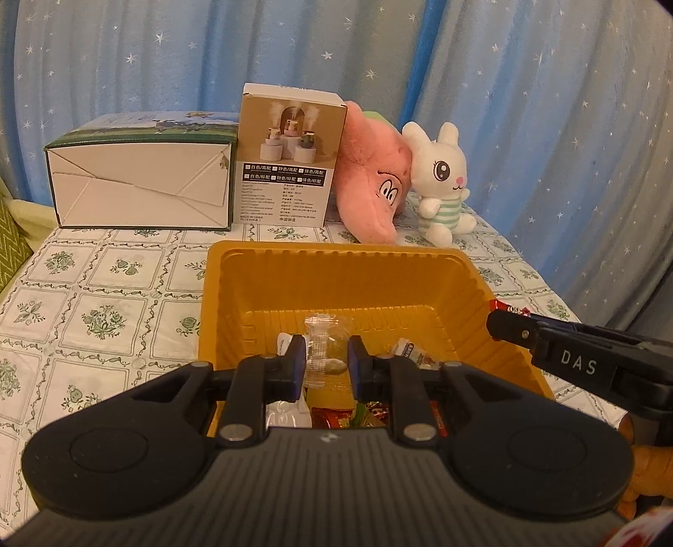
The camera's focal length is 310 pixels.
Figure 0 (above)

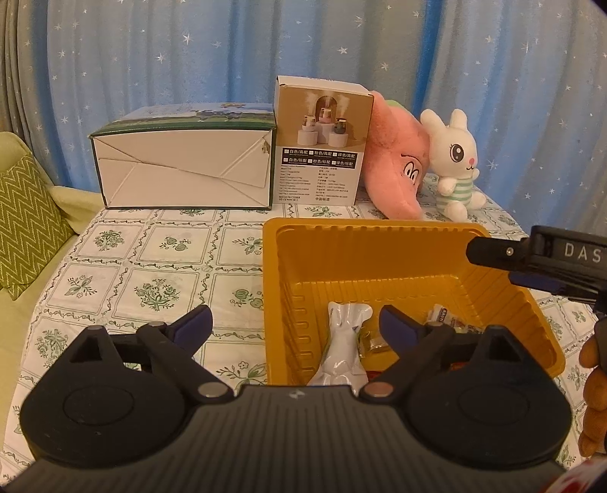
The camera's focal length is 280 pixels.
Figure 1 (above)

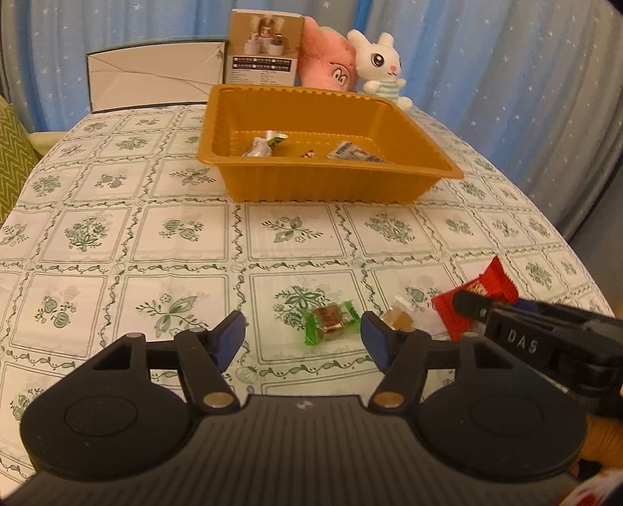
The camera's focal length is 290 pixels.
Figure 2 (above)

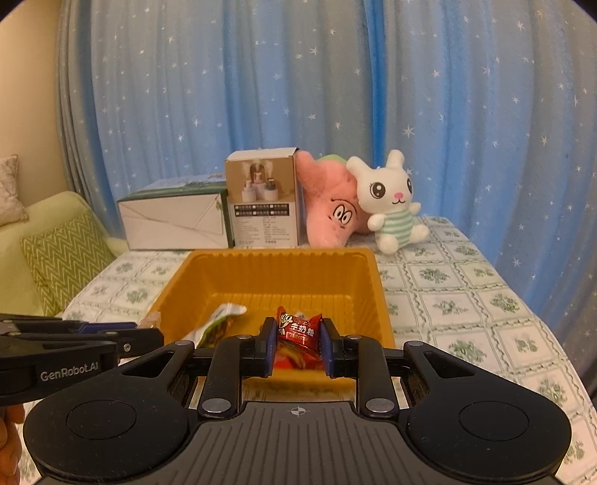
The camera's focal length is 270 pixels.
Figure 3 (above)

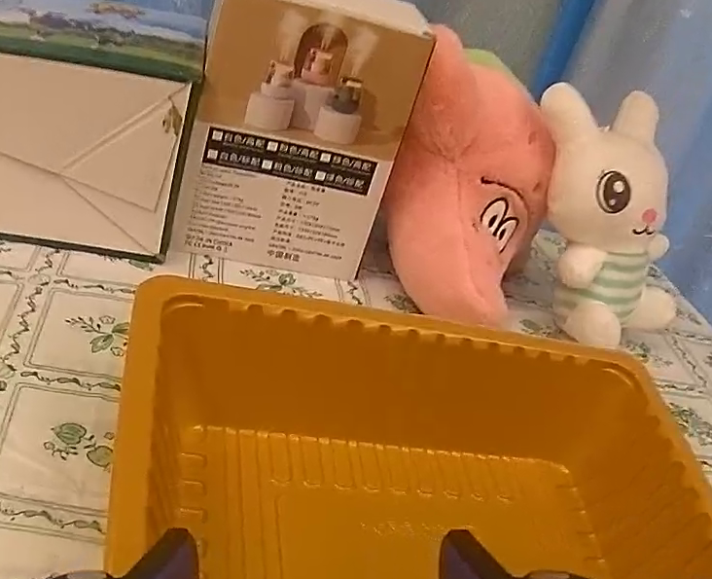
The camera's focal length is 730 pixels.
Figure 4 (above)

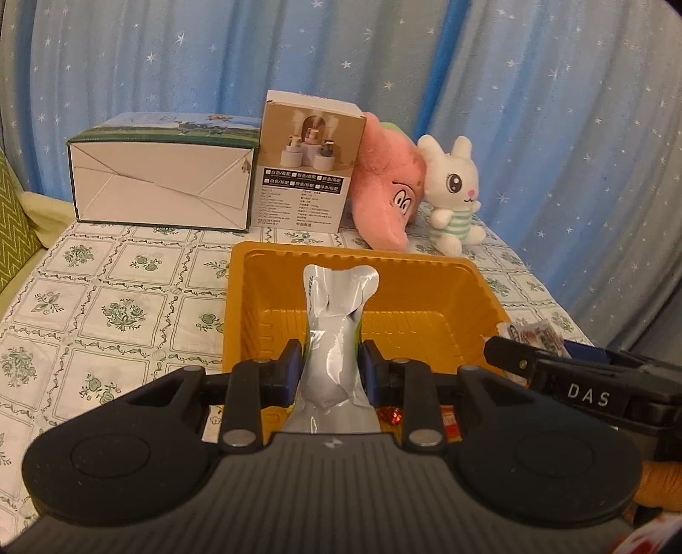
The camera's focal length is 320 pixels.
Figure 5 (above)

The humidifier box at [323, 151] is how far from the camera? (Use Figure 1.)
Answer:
The depth is 0.395 meters.
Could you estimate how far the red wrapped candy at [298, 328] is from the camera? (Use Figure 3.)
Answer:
I'd estimate 0.132 meters.
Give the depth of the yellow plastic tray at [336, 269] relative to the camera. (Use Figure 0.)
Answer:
Around 0.302 meters.
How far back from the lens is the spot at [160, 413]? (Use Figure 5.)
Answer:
Its depth is about 0.063 meters.
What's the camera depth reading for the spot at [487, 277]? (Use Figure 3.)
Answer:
Roughly 0.408 meters from the viewpoint.
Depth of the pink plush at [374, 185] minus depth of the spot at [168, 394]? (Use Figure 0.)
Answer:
Close to 0.359 meters.
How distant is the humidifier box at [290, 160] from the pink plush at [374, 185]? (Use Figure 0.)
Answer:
0.125 meters
